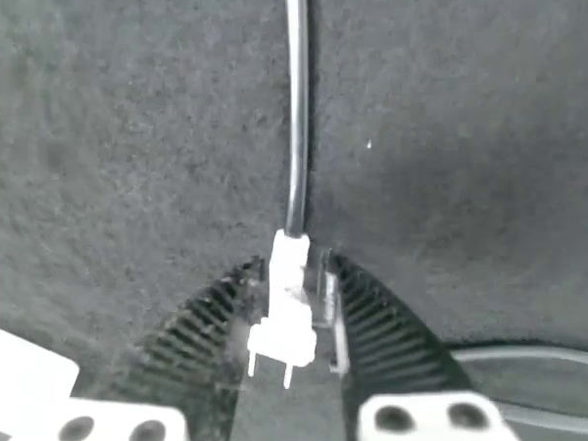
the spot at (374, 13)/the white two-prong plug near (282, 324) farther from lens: the white two-prong plug near (282, 324)
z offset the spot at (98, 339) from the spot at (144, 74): 5 centimetres
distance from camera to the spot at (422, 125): 11 centimetres
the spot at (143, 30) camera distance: 10 centimetres
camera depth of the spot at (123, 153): 12 centimetres
